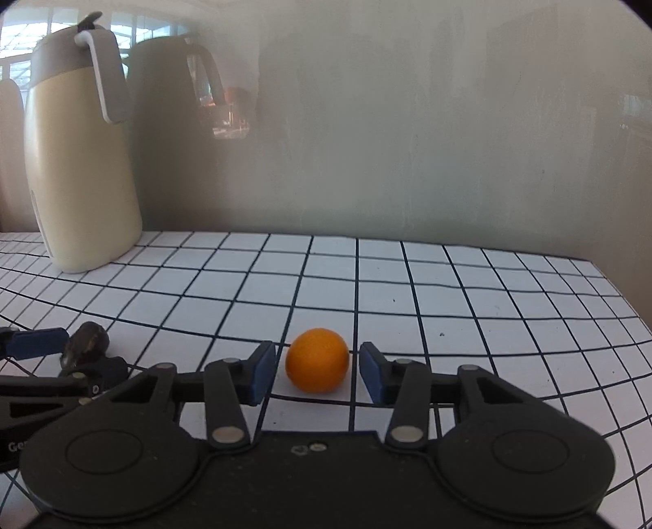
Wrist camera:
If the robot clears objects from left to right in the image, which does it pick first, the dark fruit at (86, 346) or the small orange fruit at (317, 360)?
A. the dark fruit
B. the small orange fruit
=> A
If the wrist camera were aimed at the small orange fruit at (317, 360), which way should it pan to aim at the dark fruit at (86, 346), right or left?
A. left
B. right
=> A
